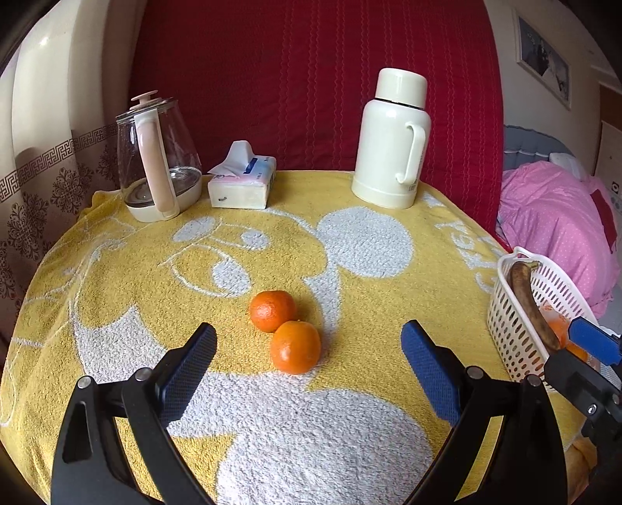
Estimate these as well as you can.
depth from camera for the spot at pixel (255, 187)
Roughly is fine.
Roughly 13 inches
Camera distance of the worktop located at (350, 427)? Roughly is fine.
Roughly 5 inches
What distance is the spot at pixel (466, 287) from the camera at? Roughly is fine.
Roughly 10 inches
As seen in the photo, which lies farther from the camera: the spot at pixel (490, 115) or the spot at pixel (339, 333)?
The spot at pixel (490, 115)
